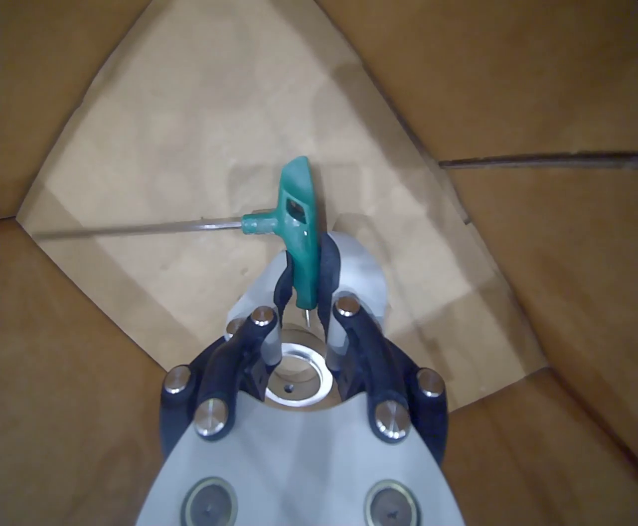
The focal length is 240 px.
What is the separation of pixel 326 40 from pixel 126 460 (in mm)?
234

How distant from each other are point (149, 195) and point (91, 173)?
0.04m

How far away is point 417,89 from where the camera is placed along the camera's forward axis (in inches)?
3.41

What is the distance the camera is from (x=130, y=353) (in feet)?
0.50

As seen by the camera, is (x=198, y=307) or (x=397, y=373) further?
(x=198, y=307)

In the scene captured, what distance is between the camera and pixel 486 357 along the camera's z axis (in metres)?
0.14

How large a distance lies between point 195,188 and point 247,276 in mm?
55

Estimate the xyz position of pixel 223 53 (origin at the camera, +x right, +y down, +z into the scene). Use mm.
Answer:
(-39, -89, 101)

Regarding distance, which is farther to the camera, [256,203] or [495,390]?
[495,390]

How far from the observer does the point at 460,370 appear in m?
0.14

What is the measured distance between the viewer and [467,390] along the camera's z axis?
0.15m

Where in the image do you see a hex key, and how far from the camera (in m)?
(298, 225), 0.107 m

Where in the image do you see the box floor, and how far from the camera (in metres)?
(200, 125), 0.112 metres

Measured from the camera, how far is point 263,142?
112 mm

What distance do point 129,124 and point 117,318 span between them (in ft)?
0.40

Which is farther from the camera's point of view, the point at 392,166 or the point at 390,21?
the point at 392,166

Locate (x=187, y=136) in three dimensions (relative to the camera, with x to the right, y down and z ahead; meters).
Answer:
(-0.061, -0.057, 0.115)

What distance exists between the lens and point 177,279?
0.466ft

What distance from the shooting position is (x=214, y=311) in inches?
5.77
